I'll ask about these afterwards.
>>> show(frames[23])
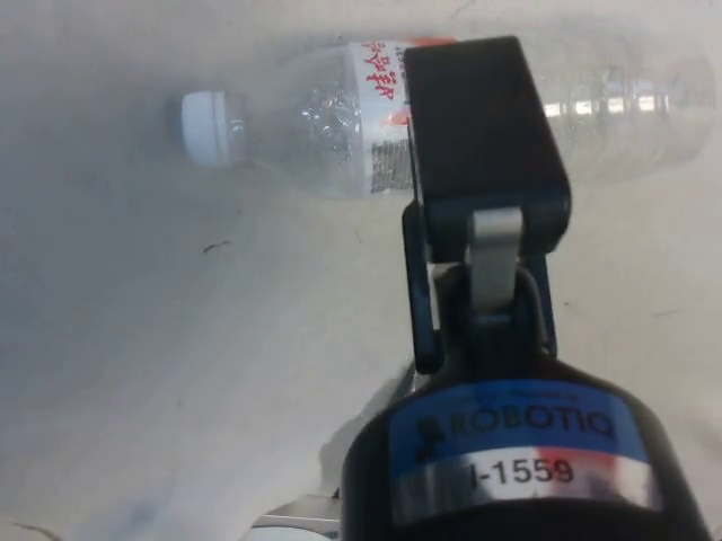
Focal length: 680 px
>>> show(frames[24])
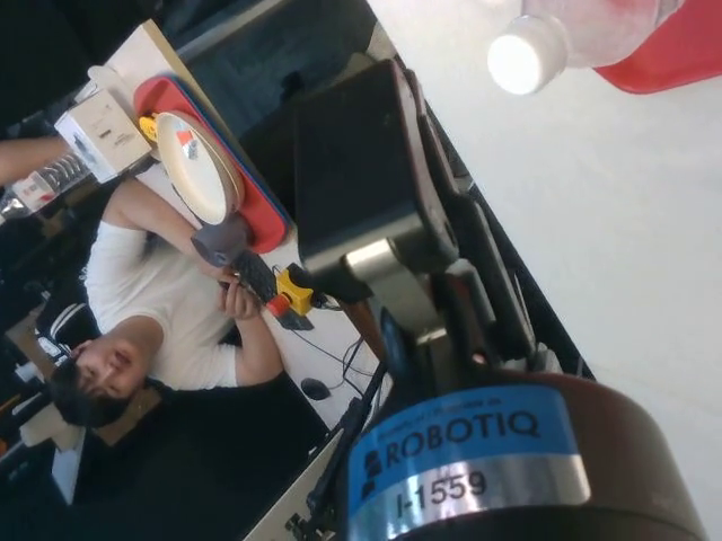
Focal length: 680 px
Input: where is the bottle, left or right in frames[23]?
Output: right
